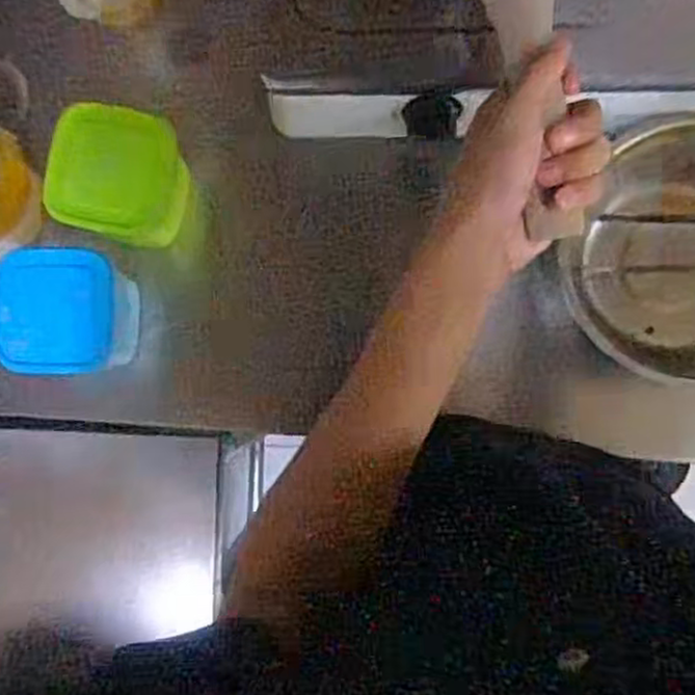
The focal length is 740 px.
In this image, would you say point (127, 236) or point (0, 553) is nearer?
point (127, 236)

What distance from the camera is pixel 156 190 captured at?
0.636 m

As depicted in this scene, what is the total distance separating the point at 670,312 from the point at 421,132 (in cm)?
26.6

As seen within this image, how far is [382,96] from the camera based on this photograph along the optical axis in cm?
62.3

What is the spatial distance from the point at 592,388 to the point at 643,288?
0.315 feet

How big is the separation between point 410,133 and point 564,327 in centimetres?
21.3

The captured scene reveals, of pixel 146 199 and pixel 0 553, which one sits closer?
pixel 146 199

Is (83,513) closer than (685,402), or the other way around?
(685,402)

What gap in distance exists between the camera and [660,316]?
2.210ft

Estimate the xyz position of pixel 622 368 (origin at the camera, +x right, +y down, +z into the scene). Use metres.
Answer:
(0.231, 0.019, 0.667)

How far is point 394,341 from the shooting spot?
457 mm

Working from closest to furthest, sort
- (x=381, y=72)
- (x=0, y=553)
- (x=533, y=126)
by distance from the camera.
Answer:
1. (x=533, y=126)
2. (x=381, y=72)
3. (x=0, y=553)

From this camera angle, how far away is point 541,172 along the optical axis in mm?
435

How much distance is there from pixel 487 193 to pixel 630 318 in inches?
11.31

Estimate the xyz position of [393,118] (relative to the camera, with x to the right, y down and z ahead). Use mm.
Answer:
(34, -189, 630)

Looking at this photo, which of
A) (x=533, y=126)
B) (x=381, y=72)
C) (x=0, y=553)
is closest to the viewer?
(x=533, y=126)

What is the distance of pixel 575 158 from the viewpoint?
1.428ft

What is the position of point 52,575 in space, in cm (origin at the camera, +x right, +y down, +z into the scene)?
(-31.0, 23.8, 74.2)

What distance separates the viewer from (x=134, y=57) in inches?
26.53

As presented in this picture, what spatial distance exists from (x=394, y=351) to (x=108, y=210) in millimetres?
298

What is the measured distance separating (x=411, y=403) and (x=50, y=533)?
18.98 inches

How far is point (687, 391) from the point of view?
673 mm

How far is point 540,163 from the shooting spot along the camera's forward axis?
0.435 meters
